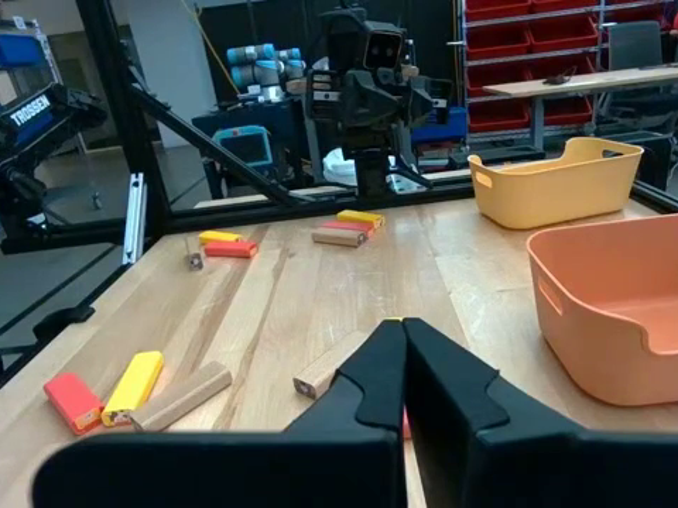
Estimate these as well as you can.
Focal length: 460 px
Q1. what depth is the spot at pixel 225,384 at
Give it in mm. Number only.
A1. 375

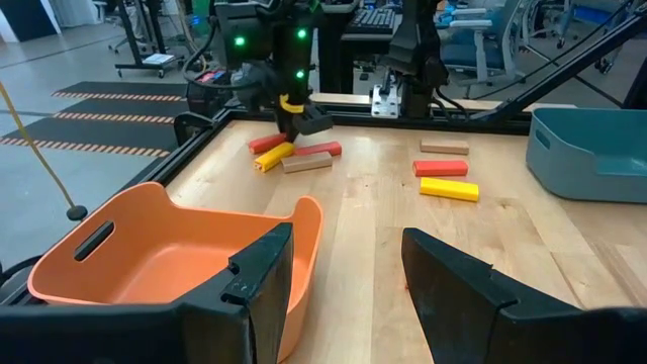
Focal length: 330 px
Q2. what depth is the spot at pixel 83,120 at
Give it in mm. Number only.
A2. 2781

